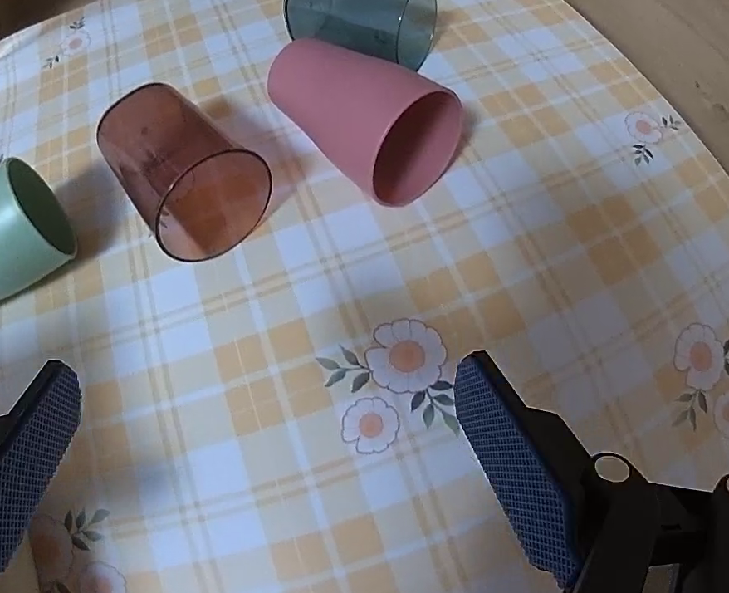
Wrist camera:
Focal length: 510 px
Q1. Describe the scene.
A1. Several cups in different colours lie on a table covered with a checked, floral cloth. Some of the cups are see-through and others are opaque. Black gripper fingers with blue textured pads reach in from the lower edges.

Q2. Could you check which is nearer to the camera, the surface at (x=506, y=134) or the spot at (x=22, y=585)?
A2. the spot at (x=22, y=585)

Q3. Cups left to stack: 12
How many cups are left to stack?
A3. 12 cups

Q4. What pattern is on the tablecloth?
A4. Yellow and white plaid with flowers

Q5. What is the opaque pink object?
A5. A cup lying on its side

Q6. closest to cam between the surface at (x=452, y=561) and the surface at (x=180, y=329)?
A6. the surface at (x=452, y=561)

